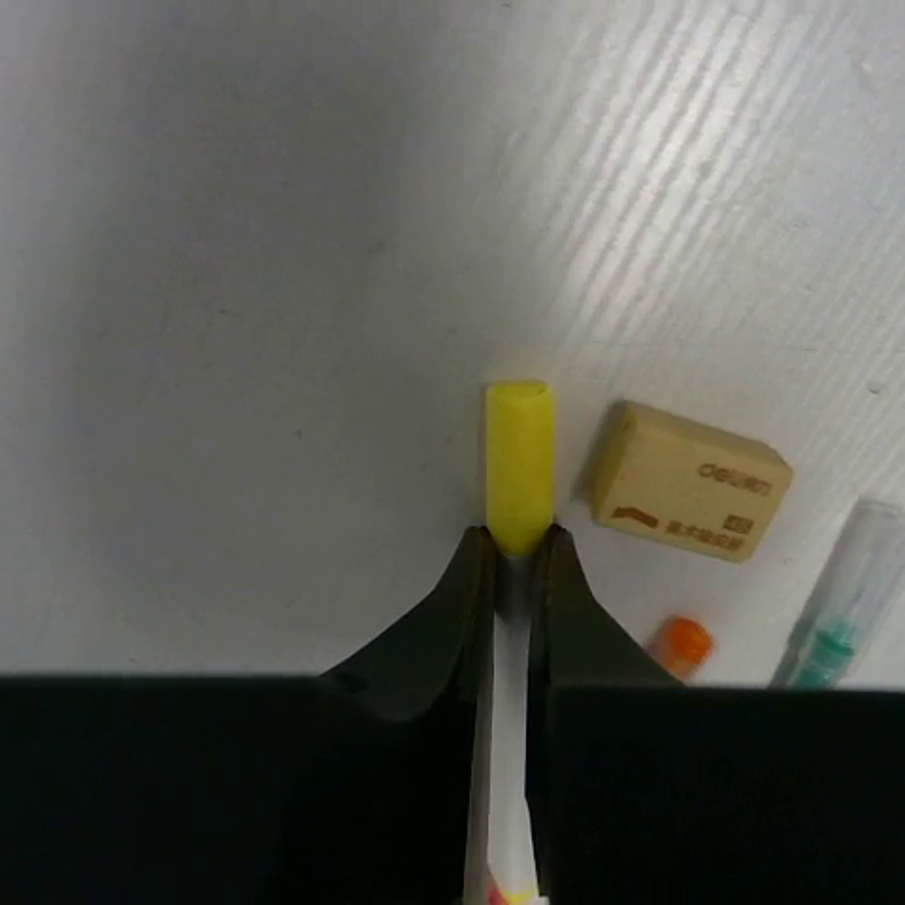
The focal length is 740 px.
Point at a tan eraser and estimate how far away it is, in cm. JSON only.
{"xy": [677, 481], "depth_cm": 13.7}
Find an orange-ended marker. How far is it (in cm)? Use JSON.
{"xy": [681, 645], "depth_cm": 16.2}
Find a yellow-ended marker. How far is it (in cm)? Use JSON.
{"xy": [519, 413], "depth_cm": 13.2}
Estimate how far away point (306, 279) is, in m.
0.13
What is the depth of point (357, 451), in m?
0.14
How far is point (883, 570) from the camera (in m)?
0.16
